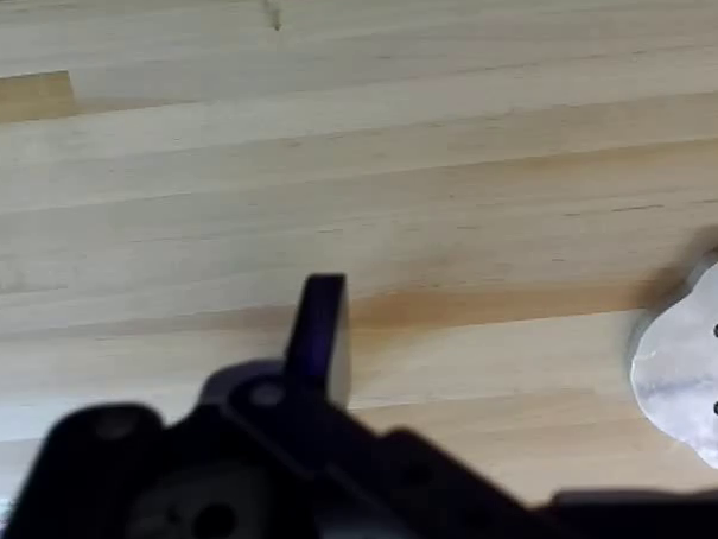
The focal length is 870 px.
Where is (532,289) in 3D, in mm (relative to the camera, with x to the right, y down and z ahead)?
(135, 15, 670)

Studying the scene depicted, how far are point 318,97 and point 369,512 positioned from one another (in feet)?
1.821

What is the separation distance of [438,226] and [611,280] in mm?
141

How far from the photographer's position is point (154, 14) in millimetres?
611

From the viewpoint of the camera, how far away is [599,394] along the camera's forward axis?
0.702 metres

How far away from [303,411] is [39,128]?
0.595 meters

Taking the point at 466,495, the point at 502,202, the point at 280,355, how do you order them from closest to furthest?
the point at 466,495 < the point at 502,202 < the point at 280,355

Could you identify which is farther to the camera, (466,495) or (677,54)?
(677,54)

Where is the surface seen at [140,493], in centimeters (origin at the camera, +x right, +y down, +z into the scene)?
(-2.5, 2.6, 10.4)

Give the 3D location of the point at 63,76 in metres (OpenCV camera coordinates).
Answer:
(-0.211, -0.139, 0.634)

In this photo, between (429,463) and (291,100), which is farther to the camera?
(291,100)

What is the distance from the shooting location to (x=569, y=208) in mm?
642

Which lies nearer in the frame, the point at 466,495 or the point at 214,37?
the point at 466,495

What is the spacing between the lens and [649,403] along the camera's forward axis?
683mm

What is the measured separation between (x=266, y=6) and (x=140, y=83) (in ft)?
0.357

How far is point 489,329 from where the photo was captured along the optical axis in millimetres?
687

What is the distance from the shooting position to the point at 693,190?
0.628 meters

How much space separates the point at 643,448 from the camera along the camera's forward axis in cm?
71.8

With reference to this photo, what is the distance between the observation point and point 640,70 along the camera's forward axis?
59.7 cm

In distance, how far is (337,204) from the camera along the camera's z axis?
65.6 cm

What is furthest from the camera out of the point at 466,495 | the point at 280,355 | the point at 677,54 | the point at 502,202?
the point at 280,355

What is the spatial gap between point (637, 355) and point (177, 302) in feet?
1.191

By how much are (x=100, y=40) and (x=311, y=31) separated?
0.493ft
